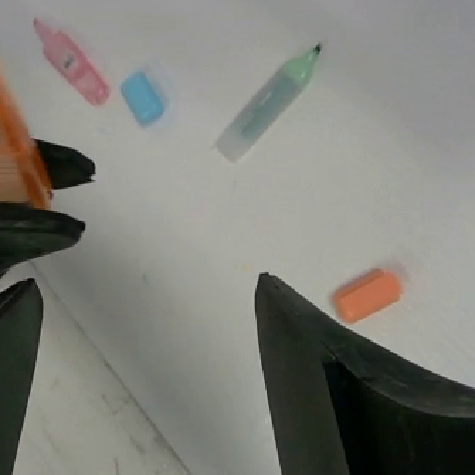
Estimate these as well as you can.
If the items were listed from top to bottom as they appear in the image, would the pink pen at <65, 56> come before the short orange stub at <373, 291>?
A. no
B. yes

B

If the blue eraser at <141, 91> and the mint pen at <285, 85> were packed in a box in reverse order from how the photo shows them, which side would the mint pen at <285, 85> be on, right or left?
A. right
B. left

B

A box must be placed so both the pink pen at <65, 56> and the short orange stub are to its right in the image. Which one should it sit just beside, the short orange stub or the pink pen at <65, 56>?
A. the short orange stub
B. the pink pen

B

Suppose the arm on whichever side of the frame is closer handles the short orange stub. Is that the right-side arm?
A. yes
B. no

A

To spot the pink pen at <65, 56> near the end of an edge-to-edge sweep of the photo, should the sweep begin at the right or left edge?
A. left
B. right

B

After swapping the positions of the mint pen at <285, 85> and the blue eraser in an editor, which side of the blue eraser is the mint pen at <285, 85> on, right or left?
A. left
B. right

A

